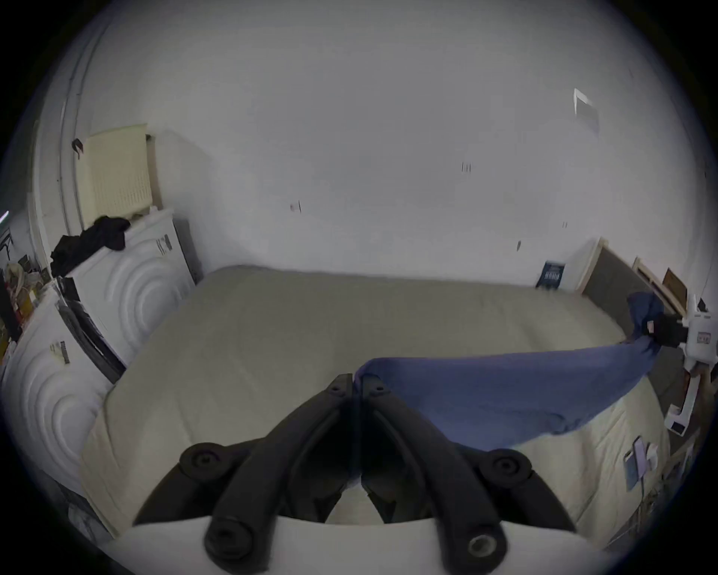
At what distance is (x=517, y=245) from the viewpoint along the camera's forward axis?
0.772 metres

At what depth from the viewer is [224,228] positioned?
843mm

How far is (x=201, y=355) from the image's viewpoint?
0.466 meters

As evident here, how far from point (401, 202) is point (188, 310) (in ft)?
2.924

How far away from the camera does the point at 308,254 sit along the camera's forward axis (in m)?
0.890

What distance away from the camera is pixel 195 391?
1.229 feet

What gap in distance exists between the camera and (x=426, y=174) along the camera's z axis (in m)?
0.670

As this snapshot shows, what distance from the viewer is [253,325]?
1.920 feet

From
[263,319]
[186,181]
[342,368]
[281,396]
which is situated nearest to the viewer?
[281,396]

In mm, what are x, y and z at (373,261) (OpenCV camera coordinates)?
(60, -113, 882)

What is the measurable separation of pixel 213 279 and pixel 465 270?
1.114 meters

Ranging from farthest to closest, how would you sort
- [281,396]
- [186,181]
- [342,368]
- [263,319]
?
[186,181] > [263,319] > [342,368] > [281,396]

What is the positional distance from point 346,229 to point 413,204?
275 millimetres

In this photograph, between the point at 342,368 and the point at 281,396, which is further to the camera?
the point at 342,368

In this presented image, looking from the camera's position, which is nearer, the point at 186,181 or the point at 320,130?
the point at 320,130

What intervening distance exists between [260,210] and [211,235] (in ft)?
1.103

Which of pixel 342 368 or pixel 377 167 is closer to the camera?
pixel 342 368

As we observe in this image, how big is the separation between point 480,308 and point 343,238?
0.586 m

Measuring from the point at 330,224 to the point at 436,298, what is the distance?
492 mm

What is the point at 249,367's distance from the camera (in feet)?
1.504

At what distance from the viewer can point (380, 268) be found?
0.898 meters

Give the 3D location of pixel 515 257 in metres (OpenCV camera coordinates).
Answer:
(0.726, -0.142, 0.806)

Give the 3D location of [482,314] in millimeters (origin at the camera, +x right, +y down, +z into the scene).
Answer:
(426, 89, 651)
